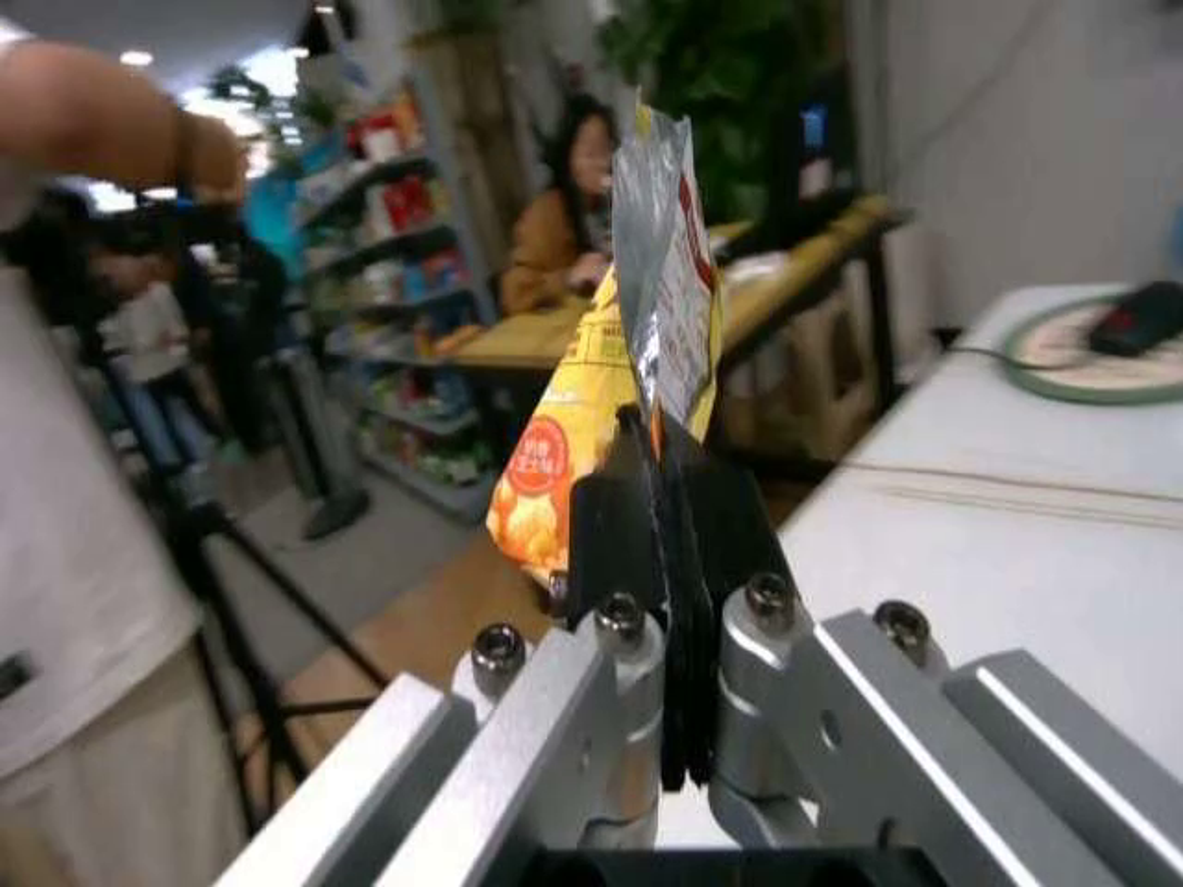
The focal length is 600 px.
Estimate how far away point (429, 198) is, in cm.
265.6
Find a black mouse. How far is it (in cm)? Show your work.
Pixel: (1143, 318)
Opposite edges: (1123, 295), (1151, 346)
Size in pixels = sqrt((1151 - 1123)**2 + (346 - 295)**2) = 58 px
Real size ~ 5.4 cm
Distance from the camera = focal length * real size / size in pixels = 600 * 5.4 / 58 = 55.9 cm
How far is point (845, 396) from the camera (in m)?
2.15
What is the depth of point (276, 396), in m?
3.65
